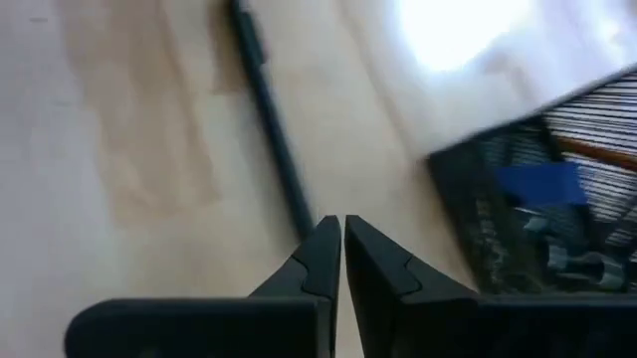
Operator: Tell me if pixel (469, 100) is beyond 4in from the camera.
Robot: yes
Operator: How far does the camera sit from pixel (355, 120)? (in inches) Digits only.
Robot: 6.7
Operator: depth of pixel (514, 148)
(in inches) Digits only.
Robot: 6.6
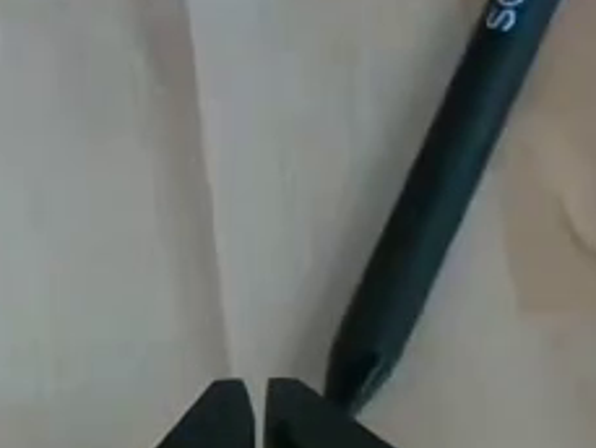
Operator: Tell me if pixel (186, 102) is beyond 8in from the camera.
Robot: no
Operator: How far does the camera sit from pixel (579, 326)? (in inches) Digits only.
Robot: 5.1
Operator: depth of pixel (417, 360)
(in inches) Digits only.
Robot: 5.1
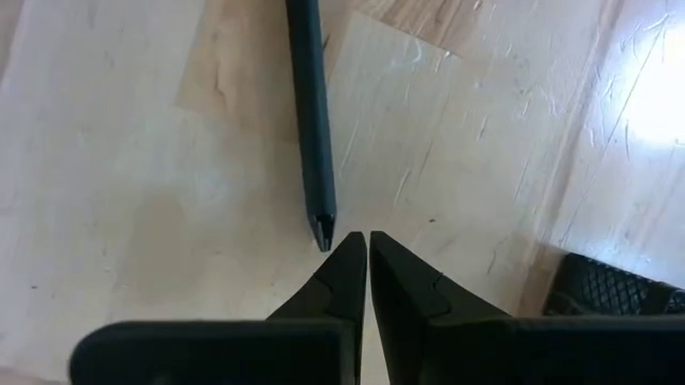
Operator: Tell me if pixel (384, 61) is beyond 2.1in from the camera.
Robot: yes
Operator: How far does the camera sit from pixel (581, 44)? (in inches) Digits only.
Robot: 5.2
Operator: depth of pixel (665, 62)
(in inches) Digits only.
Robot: 5.6
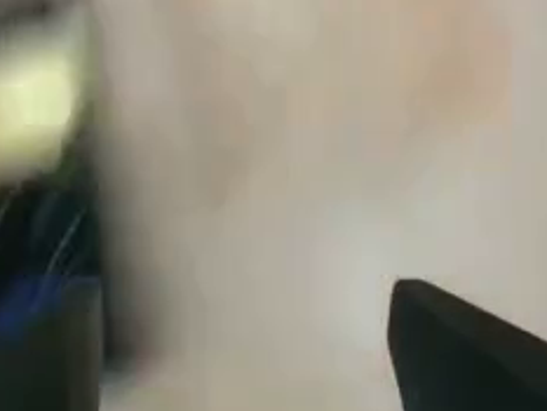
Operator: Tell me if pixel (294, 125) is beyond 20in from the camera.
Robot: no
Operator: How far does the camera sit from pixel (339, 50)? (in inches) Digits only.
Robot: 14.5
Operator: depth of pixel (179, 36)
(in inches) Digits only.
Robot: 14.8
